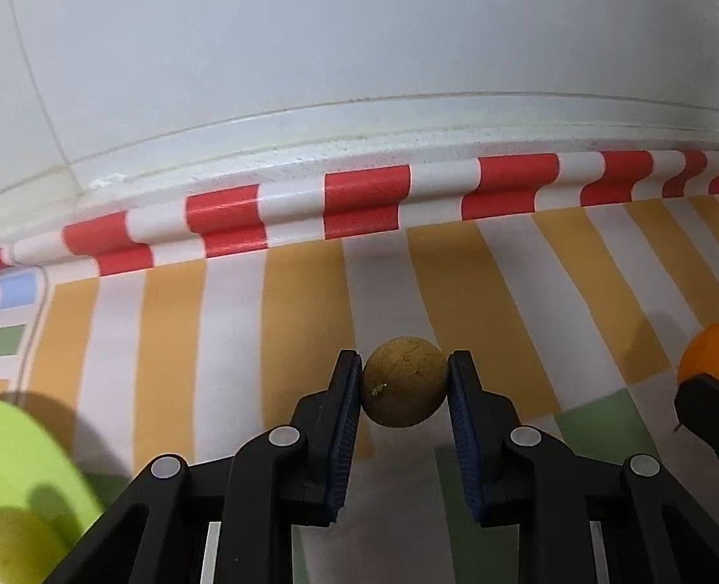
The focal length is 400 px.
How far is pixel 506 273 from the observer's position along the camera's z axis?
0.177m

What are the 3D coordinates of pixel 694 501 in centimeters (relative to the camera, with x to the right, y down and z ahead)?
(6.1, 4.2, 4.7)

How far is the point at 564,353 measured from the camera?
0.489 ft

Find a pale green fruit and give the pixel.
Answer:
(10, 557)

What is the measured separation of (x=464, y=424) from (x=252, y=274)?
13.1 cm

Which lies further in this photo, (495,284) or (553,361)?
(495,284)

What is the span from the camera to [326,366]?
155 millimetres

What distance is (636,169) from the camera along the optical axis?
7.03 inches

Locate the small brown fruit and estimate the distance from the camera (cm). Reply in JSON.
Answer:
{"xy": [406, 389], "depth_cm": 10.8}

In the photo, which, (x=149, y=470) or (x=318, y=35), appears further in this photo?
(x=318, y=35)

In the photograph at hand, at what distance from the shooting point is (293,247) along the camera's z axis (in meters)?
0.194

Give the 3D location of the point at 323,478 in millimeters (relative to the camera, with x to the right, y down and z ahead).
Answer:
(-8, 38, 75)

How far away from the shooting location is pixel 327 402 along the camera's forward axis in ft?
0.314

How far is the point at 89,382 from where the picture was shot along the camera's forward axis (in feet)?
0.501

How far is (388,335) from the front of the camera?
162mm

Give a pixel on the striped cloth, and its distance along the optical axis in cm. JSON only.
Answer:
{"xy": [539, 288], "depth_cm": 17.1}

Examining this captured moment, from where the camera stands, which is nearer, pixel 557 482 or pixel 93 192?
pixel 557 482

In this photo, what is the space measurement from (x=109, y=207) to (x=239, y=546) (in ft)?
0.562

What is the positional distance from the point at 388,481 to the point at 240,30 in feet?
0.589

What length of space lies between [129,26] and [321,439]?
0.556 ft
